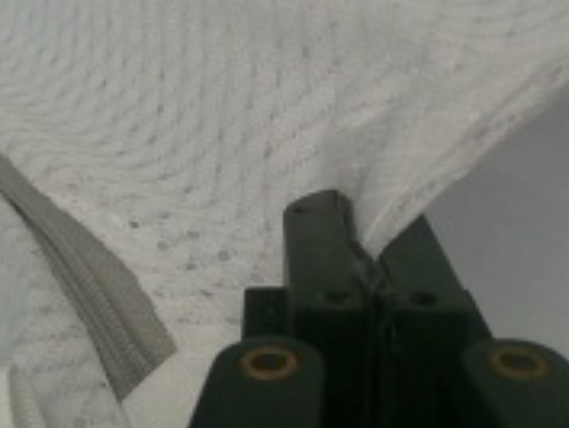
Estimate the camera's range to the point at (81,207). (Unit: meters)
Approx. 0.161 meters
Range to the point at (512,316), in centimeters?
Approx. 14.7 centimeters
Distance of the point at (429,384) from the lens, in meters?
Approx. 0.076 meters
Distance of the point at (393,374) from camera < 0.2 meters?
Yep
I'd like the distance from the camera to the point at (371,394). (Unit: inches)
Approx. 3.2 inches
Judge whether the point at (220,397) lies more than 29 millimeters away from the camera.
Yep
